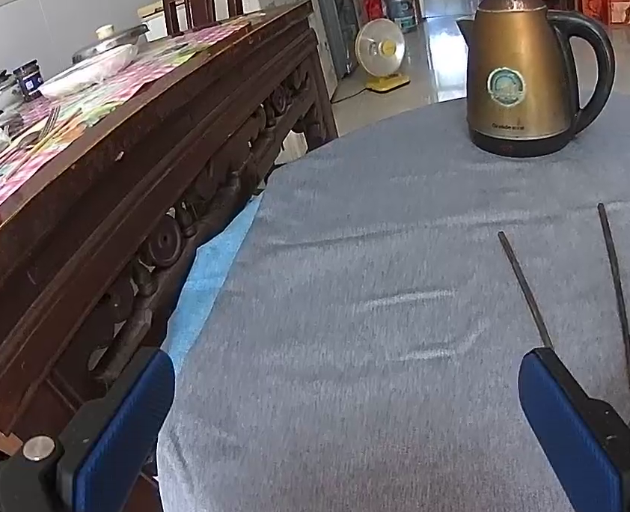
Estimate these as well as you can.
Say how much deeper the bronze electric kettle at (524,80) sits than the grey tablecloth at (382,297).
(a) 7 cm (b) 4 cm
a
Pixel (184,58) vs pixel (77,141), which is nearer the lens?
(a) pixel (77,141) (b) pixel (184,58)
a
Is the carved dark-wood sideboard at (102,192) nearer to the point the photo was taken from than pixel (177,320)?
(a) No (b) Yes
b
